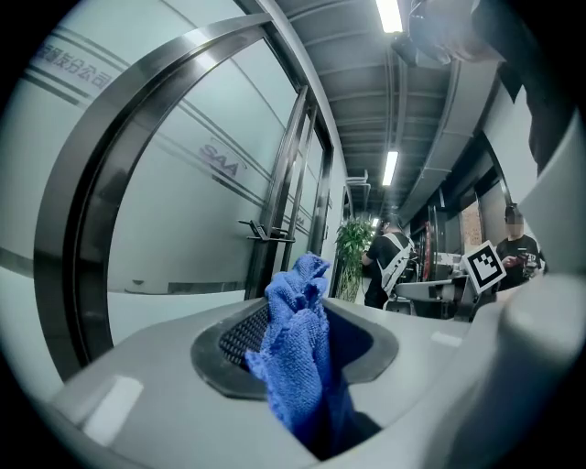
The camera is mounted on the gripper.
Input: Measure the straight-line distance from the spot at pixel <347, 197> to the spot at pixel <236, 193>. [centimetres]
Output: 316.9 centimetres
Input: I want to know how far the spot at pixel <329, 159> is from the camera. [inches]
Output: 66.8 inches
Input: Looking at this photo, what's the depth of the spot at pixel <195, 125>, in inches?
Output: 14.8 inches
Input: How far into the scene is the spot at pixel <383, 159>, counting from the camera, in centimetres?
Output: 258.3 centimetres
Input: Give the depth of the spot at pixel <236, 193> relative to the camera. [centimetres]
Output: 60.8 centimetres
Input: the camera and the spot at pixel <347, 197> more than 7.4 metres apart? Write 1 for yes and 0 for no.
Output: 0
